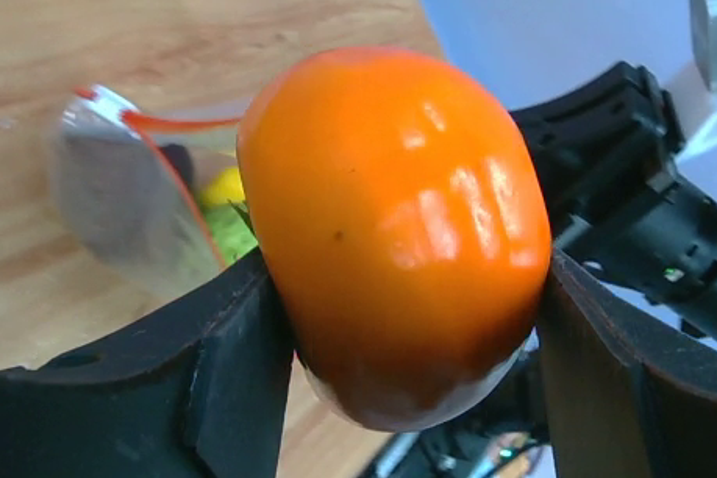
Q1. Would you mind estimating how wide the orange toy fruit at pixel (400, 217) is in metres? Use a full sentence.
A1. A grasp on the orange toy fruit at pixel (400, 217) requires a jaw opening of about 0.053m.

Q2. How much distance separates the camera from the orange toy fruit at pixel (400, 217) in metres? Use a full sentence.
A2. The picture puts the orange toy fruit at pixel (400, 217) at a depth of 0.102m.

